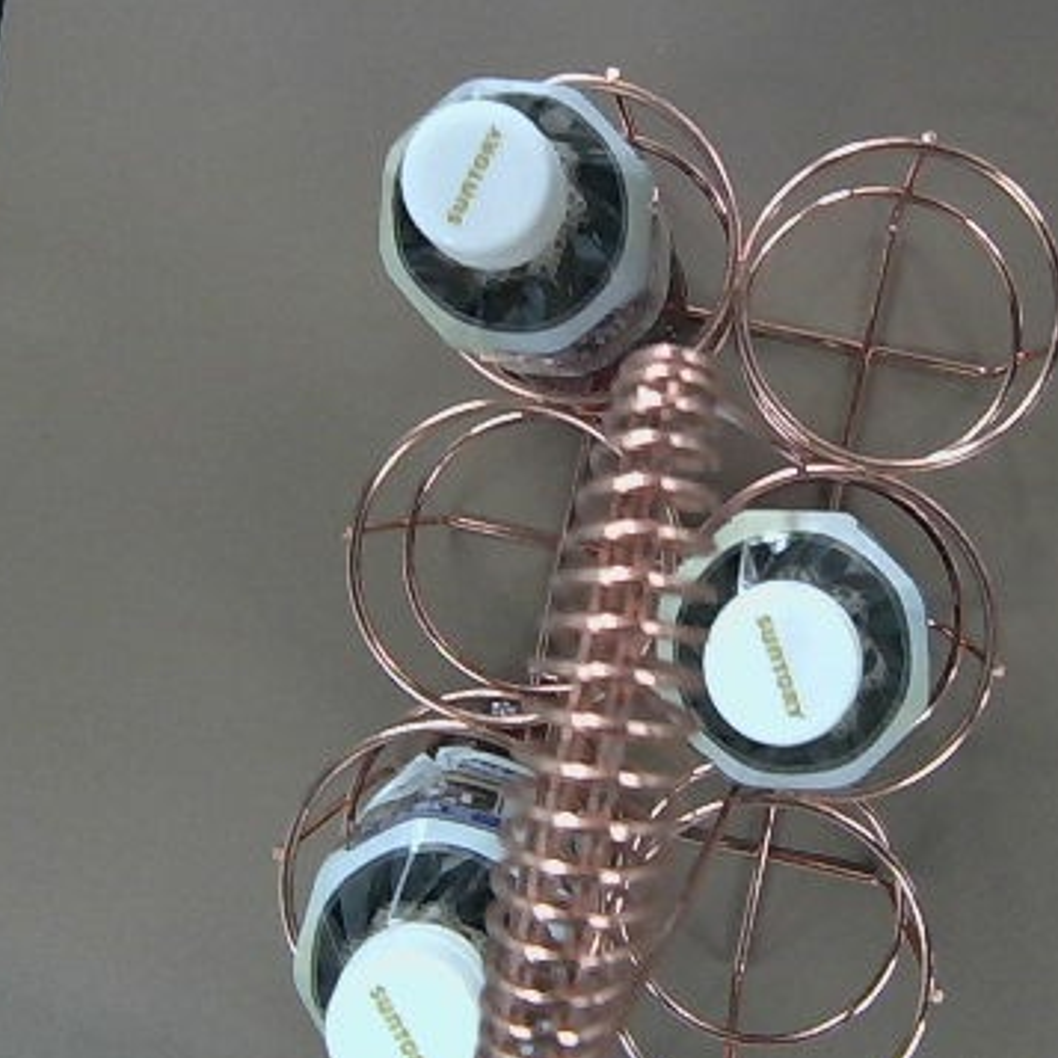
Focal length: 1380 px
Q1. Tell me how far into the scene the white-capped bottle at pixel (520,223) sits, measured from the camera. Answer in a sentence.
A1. The range from the camera to the white-capped bottle at pixel (520,223) is 266 mm.

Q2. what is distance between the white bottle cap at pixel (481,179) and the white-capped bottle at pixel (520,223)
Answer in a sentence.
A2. Taking depth into account, the white bottle cap at pixel (481,179) and the white-capped bottle at pixel (520,223) are 11 mm apart.

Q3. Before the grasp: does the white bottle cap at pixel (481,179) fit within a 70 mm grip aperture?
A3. yes

